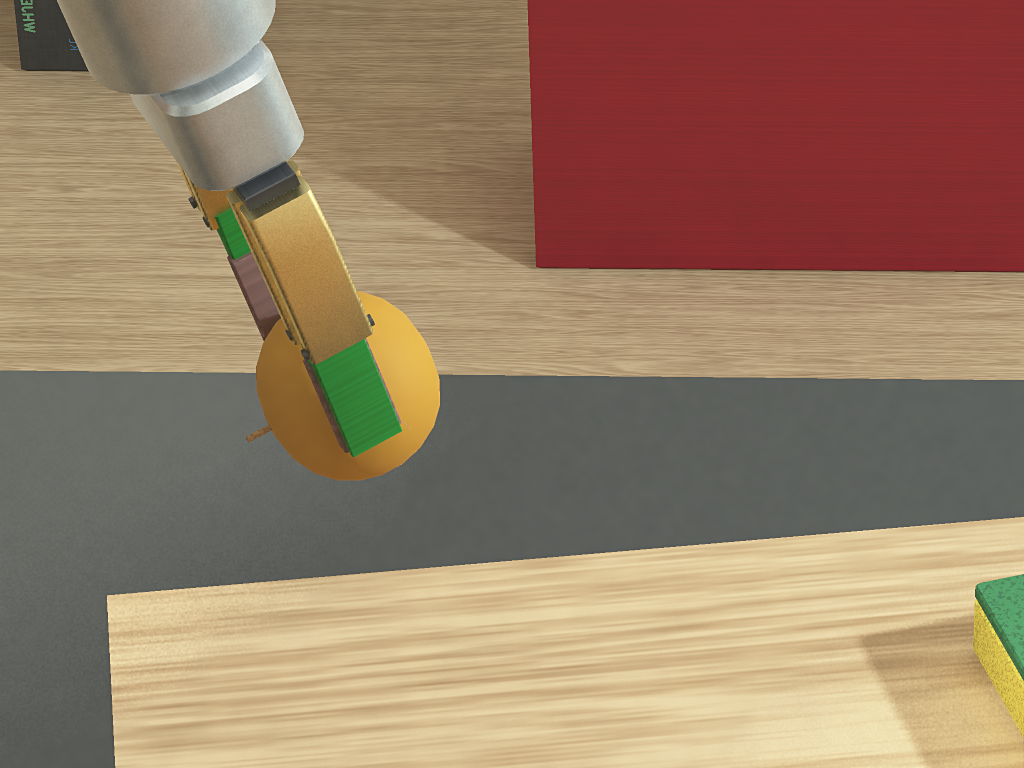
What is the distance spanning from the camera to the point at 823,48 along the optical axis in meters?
3.391

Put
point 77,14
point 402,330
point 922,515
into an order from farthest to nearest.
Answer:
point 922,515
point 402,330
point 77,14

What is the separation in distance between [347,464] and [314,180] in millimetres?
1899

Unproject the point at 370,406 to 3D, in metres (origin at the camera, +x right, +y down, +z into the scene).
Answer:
(-0.051, 0.008, 1.710)

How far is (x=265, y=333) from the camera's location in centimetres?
177.8

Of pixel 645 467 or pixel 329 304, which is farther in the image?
pixel 645 467

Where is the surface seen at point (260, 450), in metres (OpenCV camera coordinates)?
(-0.105, 0.028, 1.965)

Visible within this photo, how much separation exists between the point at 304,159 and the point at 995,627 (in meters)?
1.894

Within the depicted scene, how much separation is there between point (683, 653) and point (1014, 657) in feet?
0.449

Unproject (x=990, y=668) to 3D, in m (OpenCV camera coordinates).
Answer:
(0.186, 0.111, 1.827)

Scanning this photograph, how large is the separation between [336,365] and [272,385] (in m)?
0.053

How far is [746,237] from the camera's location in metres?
3.493

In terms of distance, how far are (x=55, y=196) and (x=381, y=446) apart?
1.916 metres

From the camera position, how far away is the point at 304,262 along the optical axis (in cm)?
164.7

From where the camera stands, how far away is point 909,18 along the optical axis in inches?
132.74

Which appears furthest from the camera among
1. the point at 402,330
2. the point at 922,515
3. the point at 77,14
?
the point at 922,515

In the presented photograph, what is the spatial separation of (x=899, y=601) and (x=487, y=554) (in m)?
0.168

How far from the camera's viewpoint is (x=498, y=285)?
3.509 meters

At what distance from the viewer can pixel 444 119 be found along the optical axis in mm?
3692

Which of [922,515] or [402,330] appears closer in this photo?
[402,330]

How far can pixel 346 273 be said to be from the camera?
1657mm

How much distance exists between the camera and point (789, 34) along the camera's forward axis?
3.385 metres
